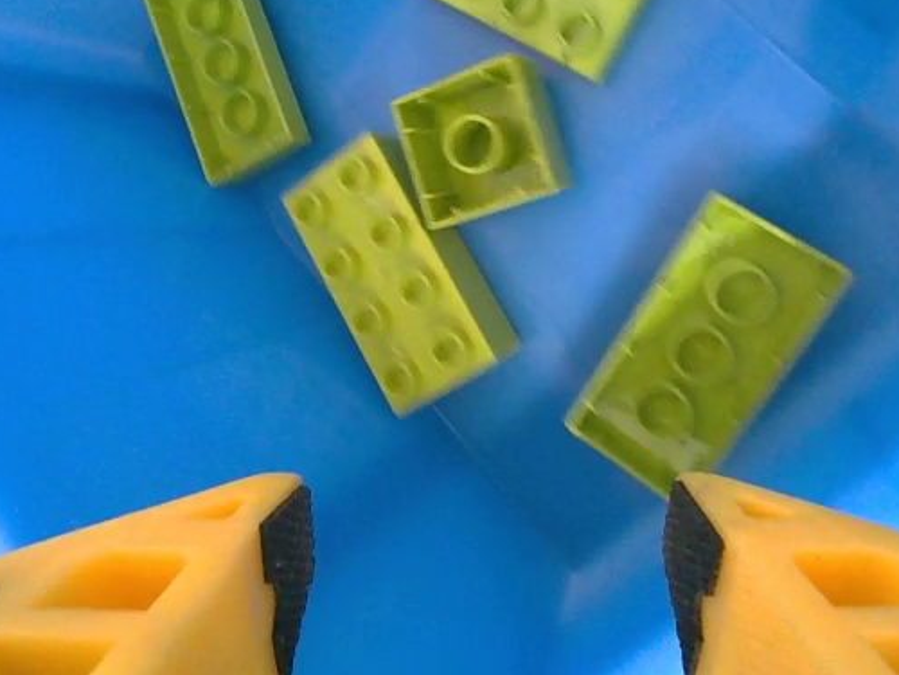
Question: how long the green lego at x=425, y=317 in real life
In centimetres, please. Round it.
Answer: It's 6 centimetres long.

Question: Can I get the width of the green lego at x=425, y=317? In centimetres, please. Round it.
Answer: It's about 4 centimetres across.

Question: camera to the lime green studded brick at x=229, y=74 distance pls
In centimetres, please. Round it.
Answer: That's 20 centimetres.

